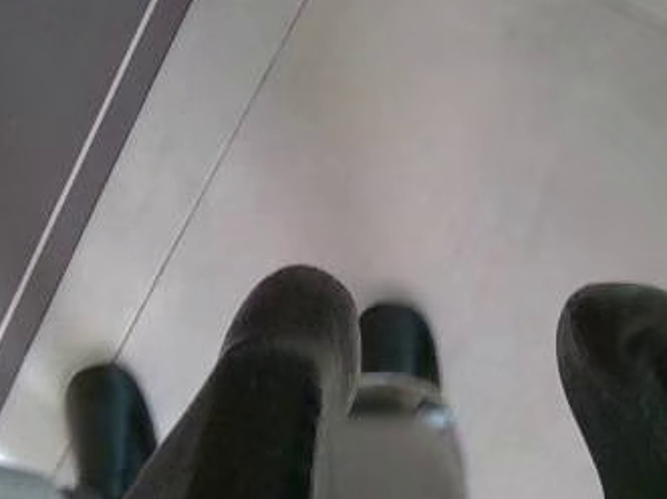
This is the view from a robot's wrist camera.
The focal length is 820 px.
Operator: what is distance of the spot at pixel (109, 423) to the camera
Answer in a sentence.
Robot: The camera is 64.5 cm from the spot at pixel (109, 423).
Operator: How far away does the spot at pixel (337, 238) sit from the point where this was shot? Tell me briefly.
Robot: Maybe 64.2 cm.
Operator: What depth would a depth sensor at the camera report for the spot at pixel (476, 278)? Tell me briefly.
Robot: Depth: 62.6 cm.
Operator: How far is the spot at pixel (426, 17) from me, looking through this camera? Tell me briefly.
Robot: Maybe 62.9 cm.
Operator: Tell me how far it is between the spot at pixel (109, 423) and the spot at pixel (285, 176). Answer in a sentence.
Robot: My estimate is 24.1 cm.
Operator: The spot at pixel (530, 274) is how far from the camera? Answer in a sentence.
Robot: I'd say 62.1 cm.
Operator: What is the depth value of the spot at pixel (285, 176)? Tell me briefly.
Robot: 64.7 cm, roughly.
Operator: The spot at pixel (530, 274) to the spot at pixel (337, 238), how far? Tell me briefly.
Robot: About 15.2 cm apart.
